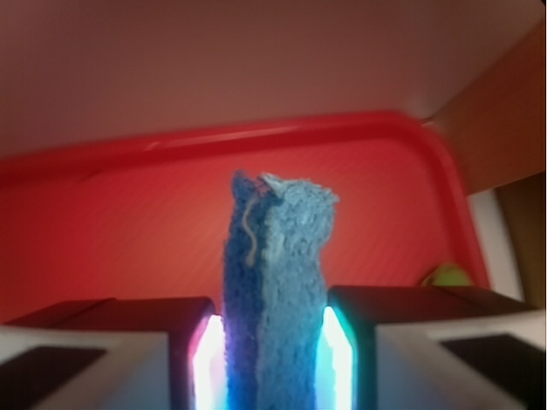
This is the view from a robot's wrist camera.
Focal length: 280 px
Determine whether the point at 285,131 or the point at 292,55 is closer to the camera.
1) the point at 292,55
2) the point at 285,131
1
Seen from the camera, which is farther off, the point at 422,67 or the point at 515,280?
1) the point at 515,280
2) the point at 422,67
1
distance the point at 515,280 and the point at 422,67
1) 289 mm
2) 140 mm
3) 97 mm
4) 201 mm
4
